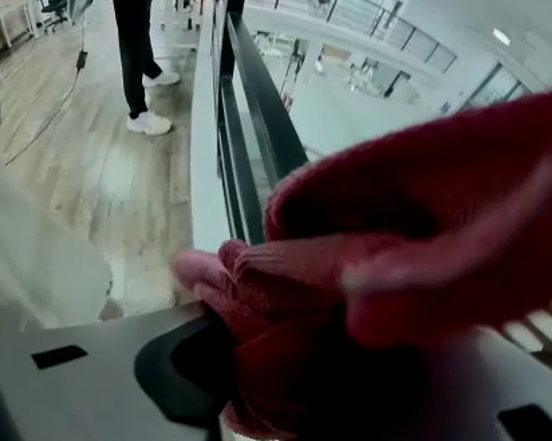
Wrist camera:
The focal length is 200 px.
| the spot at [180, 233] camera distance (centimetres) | 95.0 |
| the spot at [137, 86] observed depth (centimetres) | 99.2 |
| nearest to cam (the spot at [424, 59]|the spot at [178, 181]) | spot at [178, 181] |
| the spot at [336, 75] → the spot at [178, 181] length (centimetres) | 696.9 |
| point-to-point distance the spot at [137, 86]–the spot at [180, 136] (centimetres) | 44.4 |
